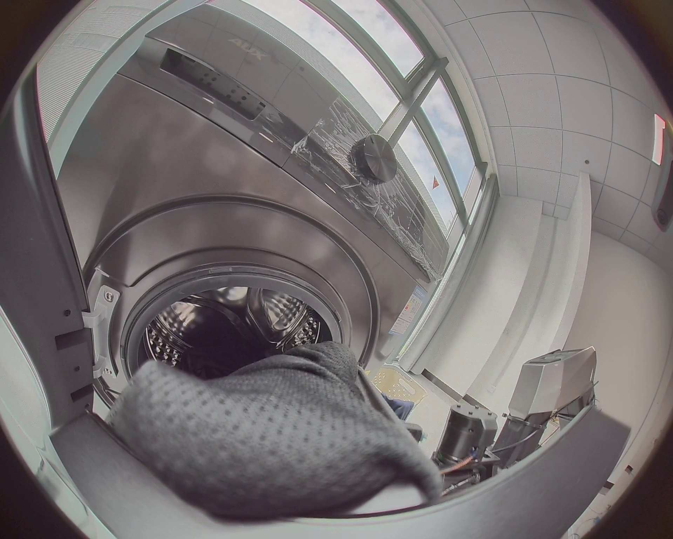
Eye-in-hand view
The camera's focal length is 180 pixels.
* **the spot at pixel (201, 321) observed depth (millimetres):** 415
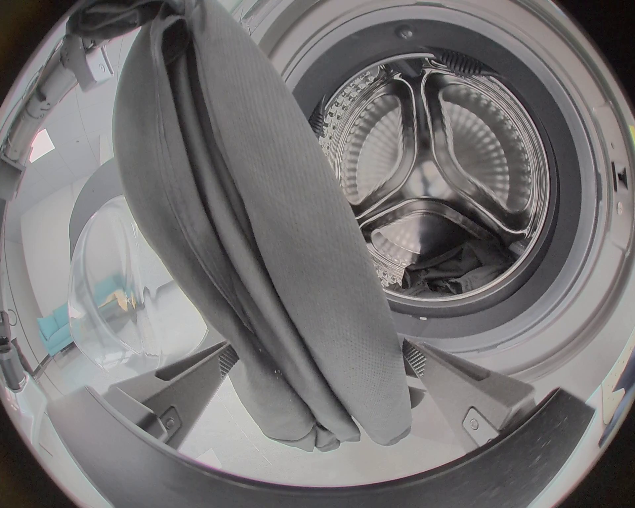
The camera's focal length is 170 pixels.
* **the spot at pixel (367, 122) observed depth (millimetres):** 349
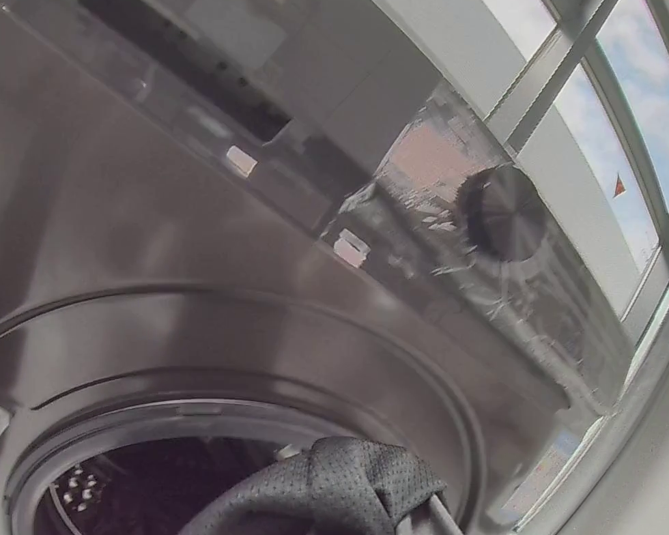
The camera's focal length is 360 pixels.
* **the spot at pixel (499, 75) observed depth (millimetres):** 1053
